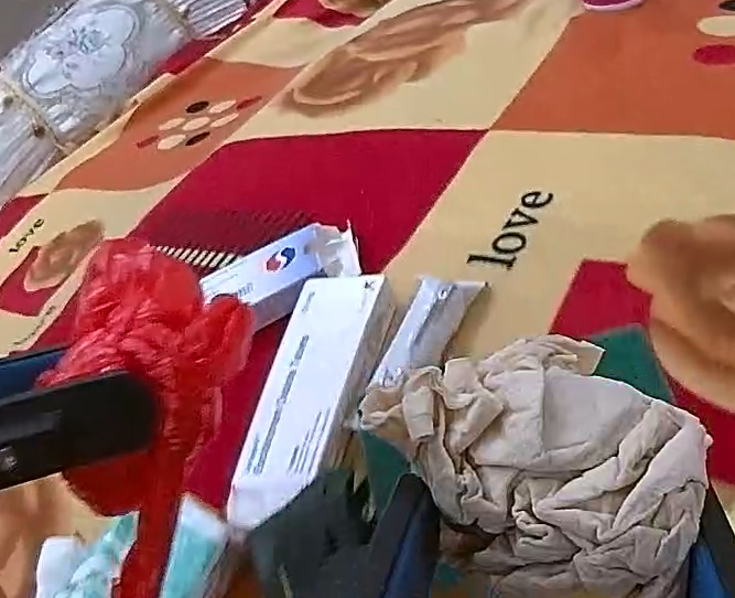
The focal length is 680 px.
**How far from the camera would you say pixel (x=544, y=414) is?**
It's about 10.2 centimeters away.

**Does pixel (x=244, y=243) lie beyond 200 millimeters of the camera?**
yes

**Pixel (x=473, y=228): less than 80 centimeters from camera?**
yes

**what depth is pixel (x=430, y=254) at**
I'd estimate 33.5 centimeters.

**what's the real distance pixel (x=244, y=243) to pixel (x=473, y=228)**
Around 15.5 centimeters.

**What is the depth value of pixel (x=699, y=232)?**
Roughly 26.6 centimeters.

